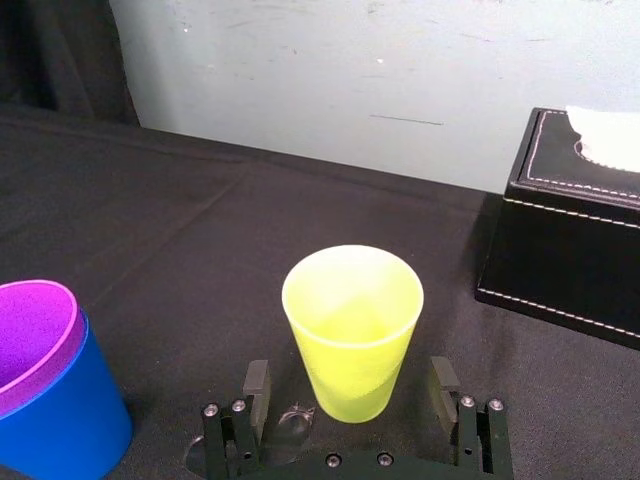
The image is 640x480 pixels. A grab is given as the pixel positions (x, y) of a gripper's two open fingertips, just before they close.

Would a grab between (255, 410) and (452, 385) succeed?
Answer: No

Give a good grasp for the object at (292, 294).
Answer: [[267, 331], [438, 332]]

